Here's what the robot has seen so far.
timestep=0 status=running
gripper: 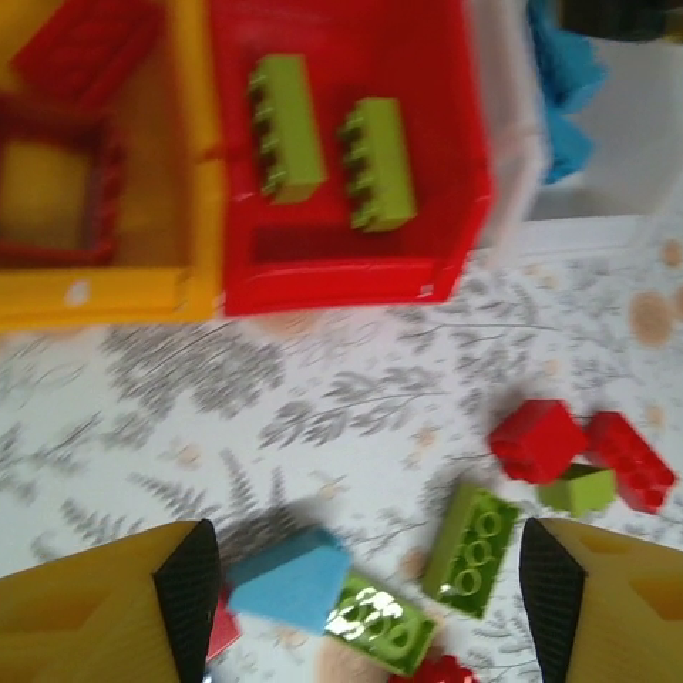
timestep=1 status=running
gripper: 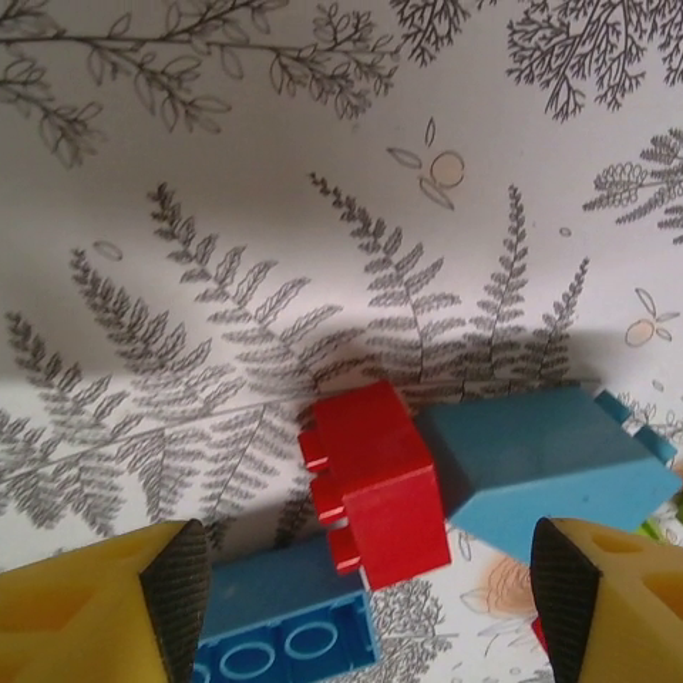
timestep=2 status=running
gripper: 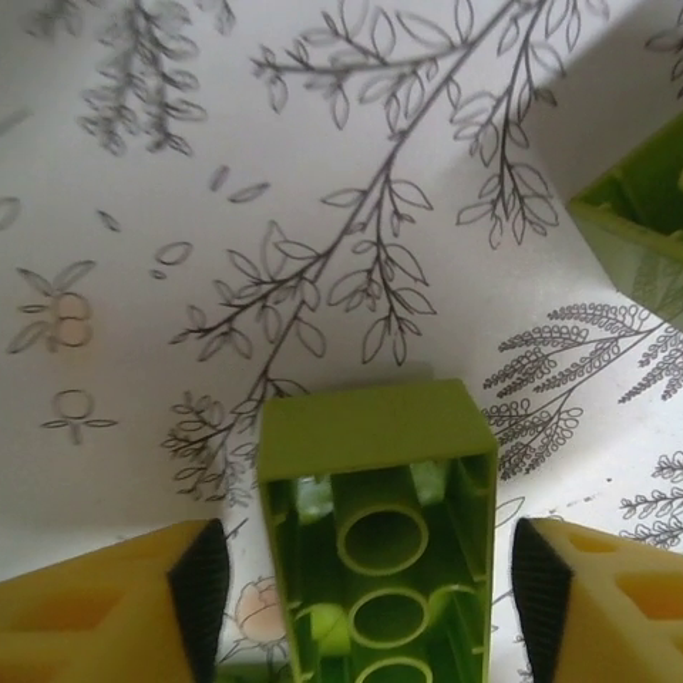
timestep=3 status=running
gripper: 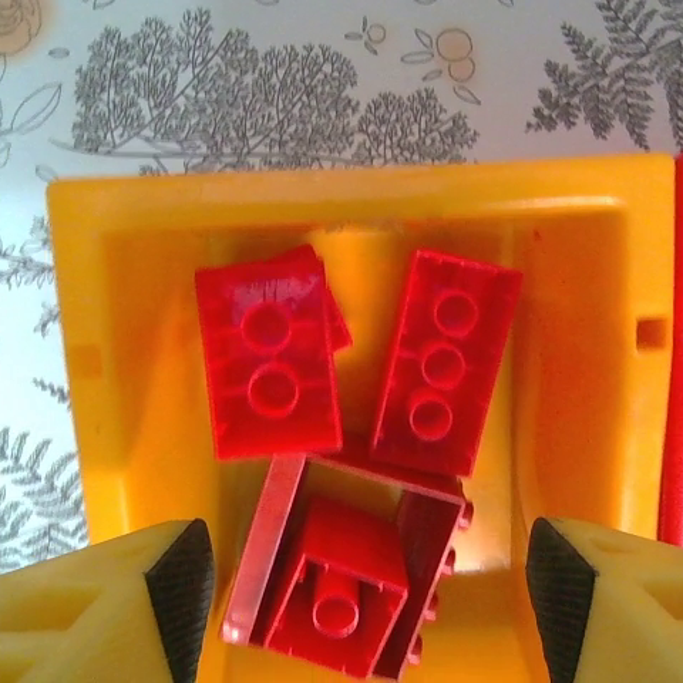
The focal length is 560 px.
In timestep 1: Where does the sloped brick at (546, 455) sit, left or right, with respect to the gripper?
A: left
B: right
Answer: B
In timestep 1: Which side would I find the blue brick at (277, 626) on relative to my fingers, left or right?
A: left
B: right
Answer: A
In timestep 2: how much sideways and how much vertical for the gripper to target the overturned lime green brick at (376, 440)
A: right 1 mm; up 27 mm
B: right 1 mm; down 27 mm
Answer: A
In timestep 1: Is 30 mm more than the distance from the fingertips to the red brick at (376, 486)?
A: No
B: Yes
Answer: B
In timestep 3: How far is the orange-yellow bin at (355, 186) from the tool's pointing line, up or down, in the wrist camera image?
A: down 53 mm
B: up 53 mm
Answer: B
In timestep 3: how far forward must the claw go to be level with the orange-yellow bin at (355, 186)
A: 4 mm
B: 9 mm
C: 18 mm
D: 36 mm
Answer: D
